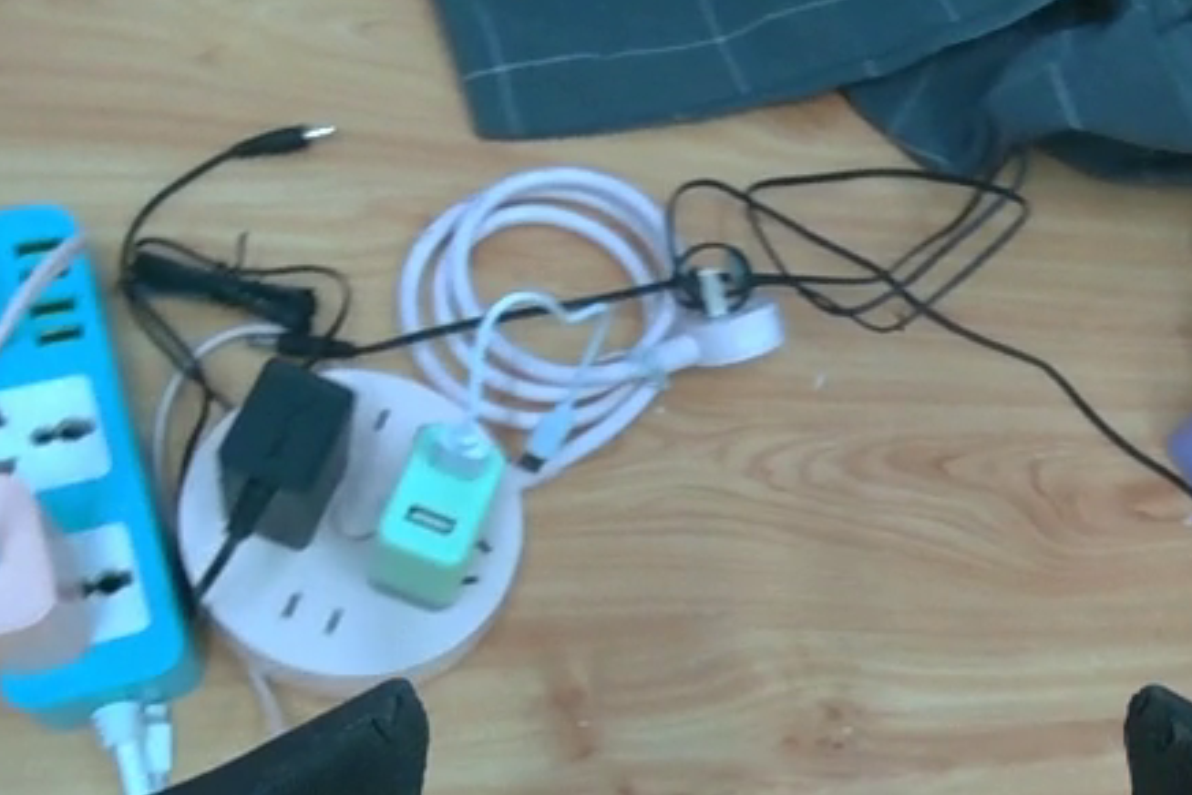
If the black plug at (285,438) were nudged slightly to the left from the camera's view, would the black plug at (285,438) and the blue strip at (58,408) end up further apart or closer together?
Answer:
closer together
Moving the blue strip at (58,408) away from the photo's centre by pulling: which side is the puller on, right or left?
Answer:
left
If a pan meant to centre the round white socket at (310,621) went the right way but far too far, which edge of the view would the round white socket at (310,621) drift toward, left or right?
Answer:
right
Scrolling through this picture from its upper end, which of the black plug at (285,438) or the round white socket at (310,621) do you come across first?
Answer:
the black plug
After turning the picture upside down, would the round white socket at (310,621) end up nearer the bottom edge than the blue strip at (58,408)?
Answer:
no
